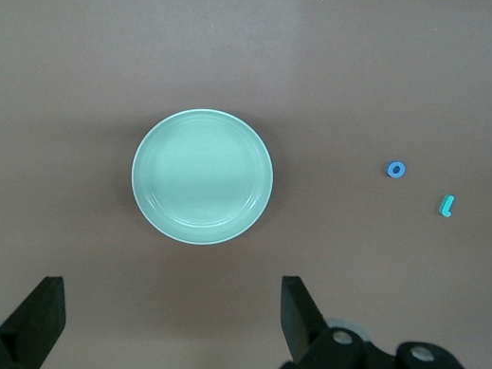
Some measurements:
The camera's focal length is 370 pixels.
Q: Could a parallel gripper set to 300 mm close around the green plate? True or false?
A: true
